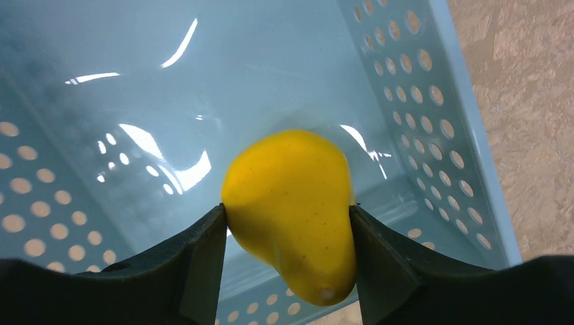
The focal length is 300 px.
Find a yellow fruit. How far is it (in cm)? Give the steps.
Pixel: (288, 199)
Endpoints: (285, 131), (290, 288)
Size in the image = √((290 - 285)² + (288 - 131)²) = 157 px
True size ≈ 7.3 cm
Distance = focal length × true size / size in the image = 300 × 7.3 / 157 = 13.9 cm
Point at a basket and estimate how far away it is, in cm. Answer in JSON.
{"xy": [146, 86], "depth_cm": 17.4}
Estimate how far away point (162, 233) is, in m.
0.201
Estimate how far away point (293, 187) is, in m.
0.131
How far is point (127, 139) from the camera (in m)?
0.182
